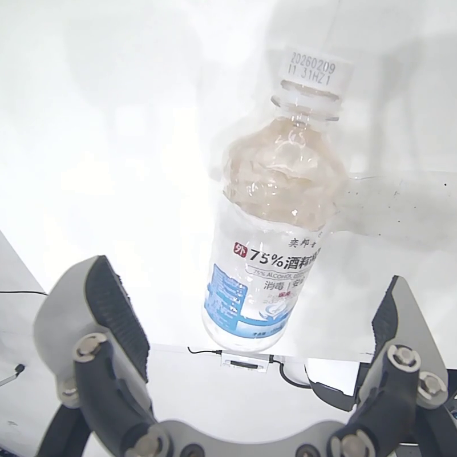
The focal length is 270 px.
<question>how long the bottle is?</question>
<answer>166 millimeters</answer>
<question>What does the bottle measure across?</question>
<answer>58 millimeters</answer>
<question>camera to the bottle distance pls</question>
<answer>125 millimeters</answer>
